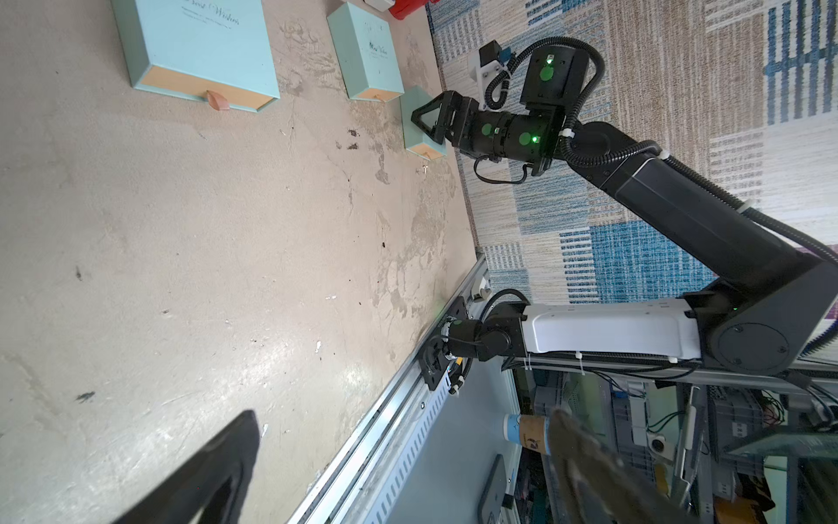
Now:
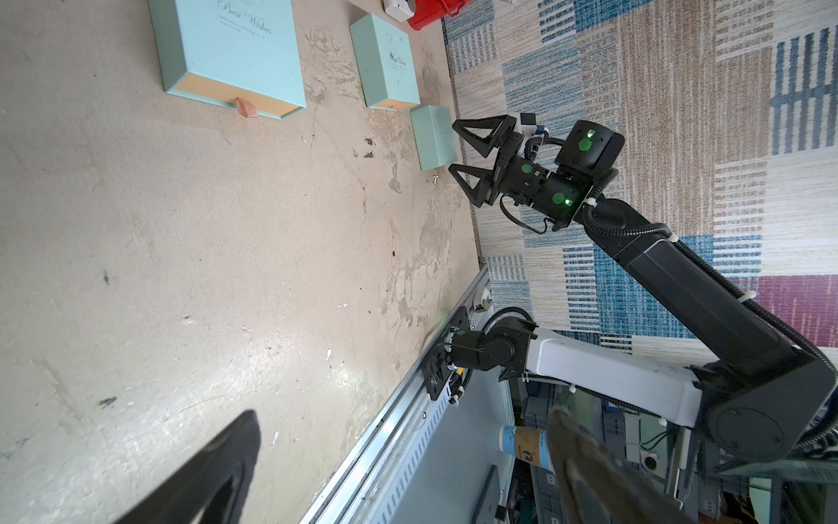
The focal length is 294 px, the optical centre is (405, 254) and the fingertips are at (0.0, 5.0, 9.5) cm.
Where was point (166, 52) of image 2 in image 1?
[129, 46]
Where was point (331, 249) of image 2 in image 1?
[317, 241]
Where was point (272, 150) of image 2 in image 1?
[249, 143]
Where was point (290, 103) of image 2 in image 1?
[262, 94]
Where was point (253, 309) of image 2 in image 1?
[235, 302]
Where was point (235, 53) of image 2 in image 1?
[199, 44]
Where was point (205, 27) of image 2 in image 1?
[167, 19]
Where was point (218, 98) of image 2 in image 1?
[188, 92]
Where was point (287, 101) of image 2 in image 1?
[259, 92]
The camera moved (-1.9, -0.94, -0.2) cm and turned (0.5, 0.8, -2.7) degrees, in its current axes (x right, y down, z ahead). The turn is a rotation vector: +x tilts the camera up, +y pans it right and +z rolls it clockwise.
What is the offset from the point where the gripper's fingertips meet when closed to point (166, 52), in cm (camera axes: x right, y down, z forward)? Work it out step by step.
Match in image 1: (129, 46)
Lens distortion: small
With the camera's turn undone = (129, 46) rotated by (-0.5, -0.8, 2.7) degrees = (133, 34)
Disparity in x = 133 − 166 = -33 px
Pixels from centre = 133 − 405 = -272 px
Depth = (focal length × move right − pixels from centre × move ahead) / disparity = (294 × (-1.9) − (-272) × (-0.2)) / (-33) = (-558.6 − 54.4) / (-33) = -613 / (-33) = 18.6 cm
Right of the camera ≈ -15.2 cm
Down from the camera ≈ -12.0 cm
Offset = (right, down, depth) − fingertips = (-15.2, -12.0, 18.6) − (0.0, 5.0, 9.5) = (-15.2, -17.0, 9.1) cm
Is that point where the fingertips would close? no
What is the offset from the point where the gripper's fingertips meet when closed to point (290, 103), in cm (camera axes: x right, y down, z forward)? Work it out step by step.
Match in image 1: (262, 94)
Lens distortion: small
With the camera's turn undone = (262, 94) rotated by (-0.5, -0.8, 2.7) degrees = (265, 90)
Disparity in x = 265 − 290 = -25 px
Pixels from centre = 265 − 405 = -140 px
Depth = (focal length × move right − pixels from centre × move ahead) / disparity = (294 × (-1.9) − (-140) × (-0.2)) / (-25) = (-558.6 − 28) / (-25) = -586.6 / (-25) = 23.5 cm
Right of the camera ≈ -9.2 cm
Down from the camera ≈ -11.3 cm
Offset = (right, down, depth) − fingertips = (-9.2, -11.3, 23.5) − (0.0, 5.0, 9.5) = (-9.2, -16.3, 14.0) cm
Is that point where the fingertips would close? no
